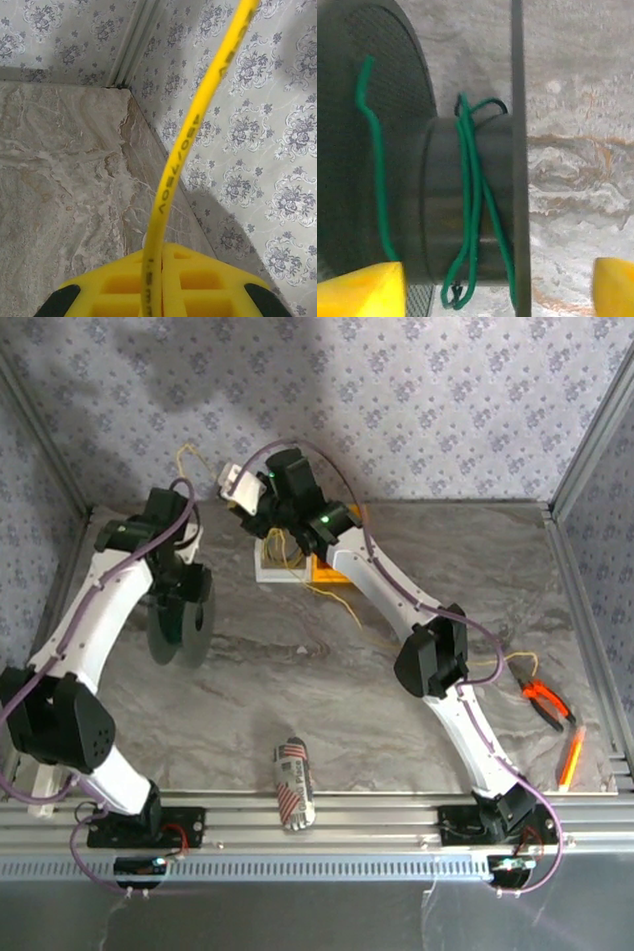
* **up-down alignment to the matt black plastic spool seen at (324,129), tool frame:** 2 cm up.
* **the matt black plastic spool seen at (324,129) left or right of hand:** Left.
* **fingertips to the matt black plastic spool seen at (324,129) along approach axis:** 4 cm.
